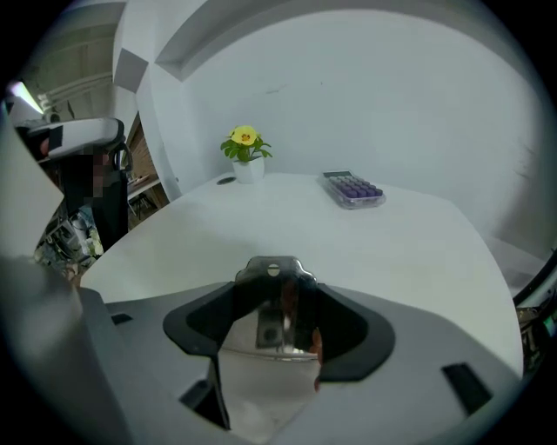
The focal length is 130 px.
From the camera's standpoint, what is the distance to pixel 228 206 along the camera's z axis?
0.883 ft

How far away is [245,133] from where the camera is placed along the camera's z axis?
10.59 inches

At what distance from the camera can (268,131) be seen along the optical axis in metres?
0.459

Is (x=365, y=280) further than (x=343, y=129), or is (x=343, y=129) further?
(x=343, y=129)

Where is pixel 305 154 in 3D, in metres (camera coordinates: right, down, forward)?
(0.096, -0.247, 0.453)

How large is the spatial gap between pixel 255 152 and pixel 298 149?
0.201 meters

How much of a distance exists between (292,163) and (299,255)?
43.8 centimetres

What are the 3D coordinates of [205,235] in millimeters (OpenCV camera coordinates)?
(-122, 26, 198)

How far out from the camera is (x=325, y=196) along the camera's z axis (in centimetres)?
26.0

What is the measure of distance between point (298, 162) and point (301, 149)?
52 mm

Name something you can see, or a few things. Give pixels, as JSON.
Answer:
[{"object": "white table", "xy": [409, 235]}, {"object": "shiny silver metal clip", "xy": [271, 266]}]

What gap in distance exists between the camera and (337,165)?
425 mm

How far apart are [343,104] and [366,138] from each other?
12.9cm

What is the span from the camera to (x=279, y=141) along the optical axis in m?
0.464

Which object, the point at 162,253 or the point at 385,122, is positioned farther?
the point at 385,122

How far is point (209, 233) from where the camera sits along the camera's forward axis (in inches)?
8.01

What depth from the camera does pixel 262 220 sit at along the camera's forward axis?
217 mm
